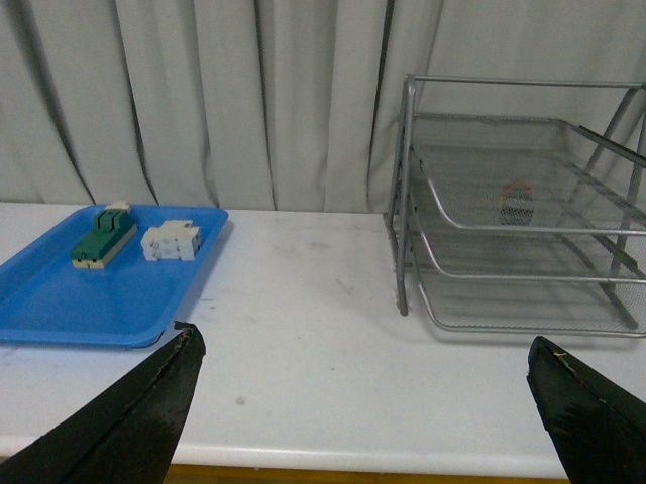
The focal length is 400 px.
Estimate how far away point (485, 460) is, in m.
0.343
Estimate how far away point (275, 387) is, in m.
0.404
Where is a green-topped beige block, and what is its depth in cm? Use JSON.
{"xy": [102, 238], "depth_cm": 59.5}
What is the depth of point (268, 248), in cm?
63.4
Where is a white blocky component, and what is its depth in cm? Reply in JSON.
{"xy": [172, 243], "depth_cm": 58.6}
